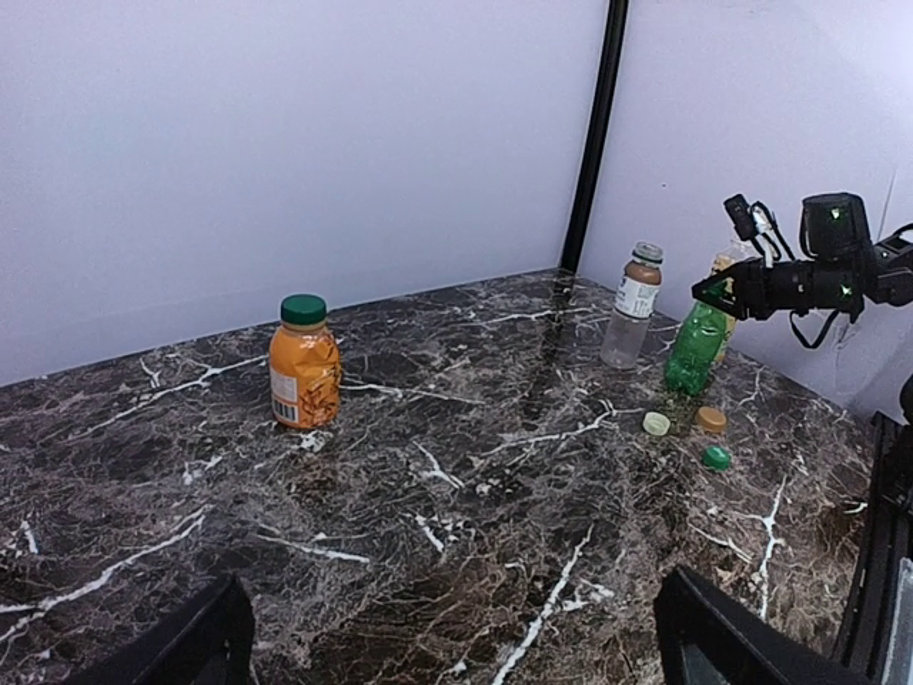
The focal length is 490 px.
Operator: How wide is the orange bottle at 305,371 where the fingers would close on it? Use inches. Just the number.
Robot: 2.4
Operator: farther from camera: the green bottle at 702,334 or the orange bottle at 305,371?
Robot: green bottle
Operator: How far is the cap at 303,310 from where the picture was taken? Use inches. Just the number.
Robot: 15.7
